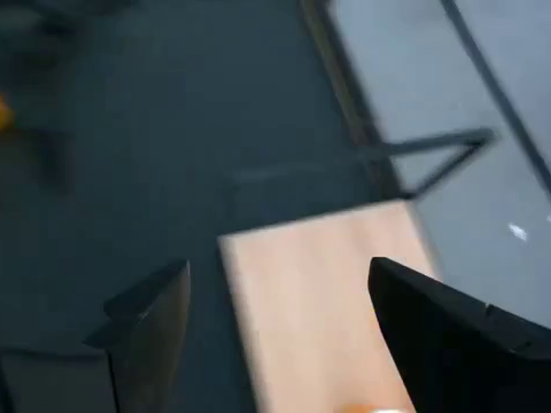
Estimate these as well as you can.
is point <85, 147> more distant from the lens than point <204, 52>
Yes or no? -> No
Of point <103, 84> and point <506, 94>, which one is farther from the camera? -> point <506, 94>
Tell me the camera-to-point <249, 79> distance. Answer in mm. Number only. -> 490
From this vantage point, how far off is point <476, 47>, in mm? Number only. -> 1701
